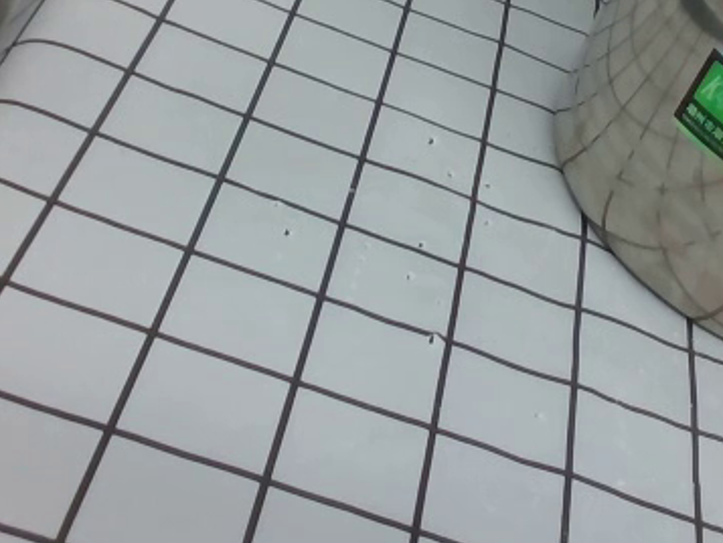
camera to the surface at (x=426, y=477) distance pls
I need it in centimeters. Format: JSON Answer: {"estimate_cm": 41.0}
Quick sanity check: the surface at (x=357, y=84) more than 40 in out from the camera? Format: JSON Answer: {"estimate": false}
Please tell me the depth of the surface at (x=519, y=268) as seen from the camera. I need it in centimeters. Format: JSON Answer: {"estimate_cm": 49.8}
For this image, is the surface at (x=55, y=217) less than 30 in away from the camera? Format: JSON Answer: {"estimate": true}
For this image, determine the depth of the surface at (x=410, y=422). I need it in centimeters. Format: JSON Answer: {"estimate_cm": 42.4}
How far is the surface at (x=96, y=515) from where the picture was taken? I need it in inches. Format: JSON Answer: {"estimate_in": 14.4}
